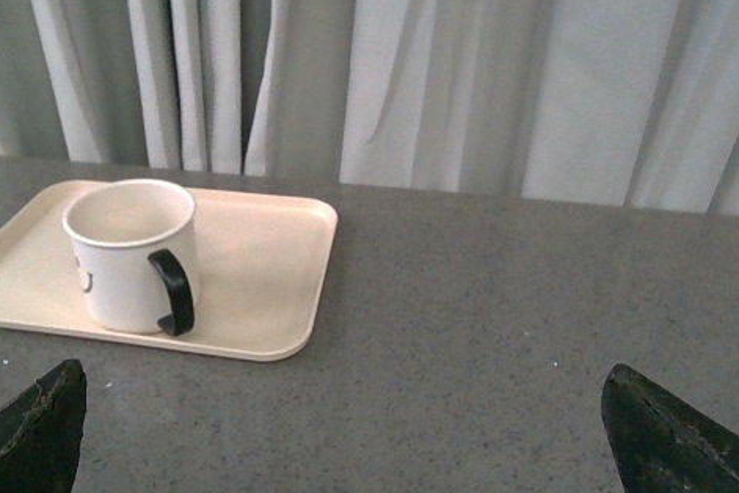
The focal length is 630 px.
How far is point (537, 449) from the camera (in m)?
0.38
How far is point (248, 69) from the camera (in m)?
0.63
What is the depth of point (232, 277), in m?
0.53
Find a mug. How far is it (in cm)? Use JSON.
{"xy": [131, 264], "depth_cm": 42.7}
